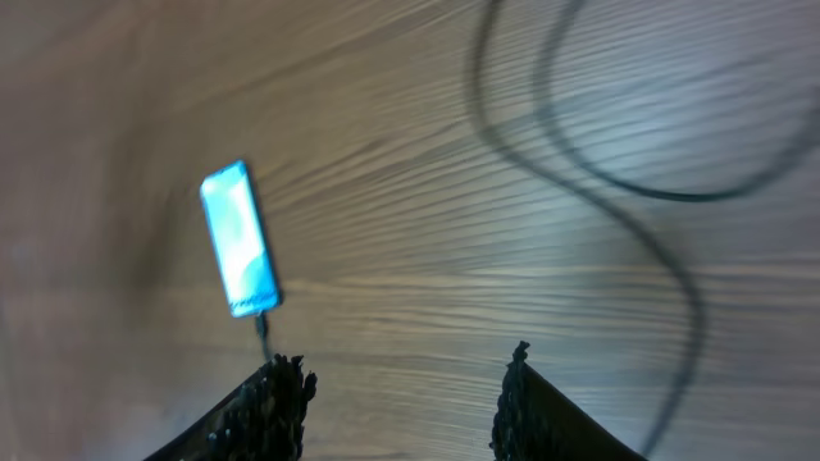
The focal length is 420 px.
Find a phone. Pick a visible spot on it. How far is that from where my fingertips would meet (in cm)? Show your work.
Where the fingertips would meet: at (405, 381), depth ≈ 9.5 cm
Phone: at (237, 237), depth ≈ 44.0 cm
Ahead = object depth − fingertip depth = 44.0 − 9.5 = 34.5 cm
Right of the fingertips ≈ -17.9 cm
Down from the fingertips ≈ -2.5 cm
Straight-line distance = √(ahead² + right² + down²) = √(34.5² + (-17.9)² + (-2.5)²) = 38.9 cm
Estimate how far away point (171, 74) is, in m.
0.49
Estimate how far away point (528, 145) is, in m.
0.30
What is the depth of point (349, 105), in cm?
37.4
